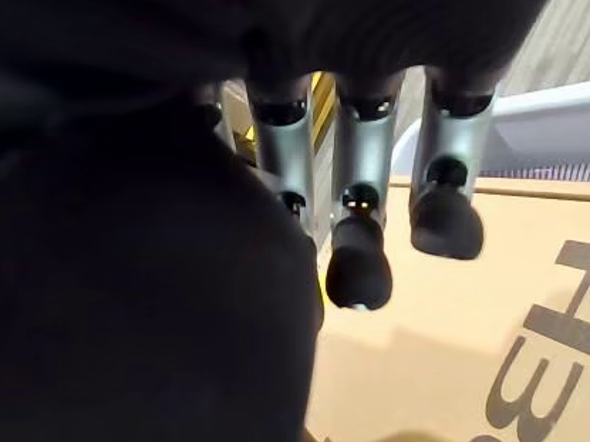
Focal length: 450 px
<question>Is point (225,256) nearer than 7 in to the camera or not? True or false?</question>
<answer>true</answer>
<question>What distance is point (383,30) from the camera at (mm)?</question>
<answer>78 mm</answer>
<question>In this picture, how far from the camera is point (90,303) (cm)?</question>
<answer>6 cm</answer>
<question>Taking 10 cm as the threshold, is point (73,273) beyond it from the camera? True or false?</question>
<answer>false</answer>
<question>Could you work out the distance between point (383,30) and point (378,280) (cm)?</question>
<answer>6 cm</answer>
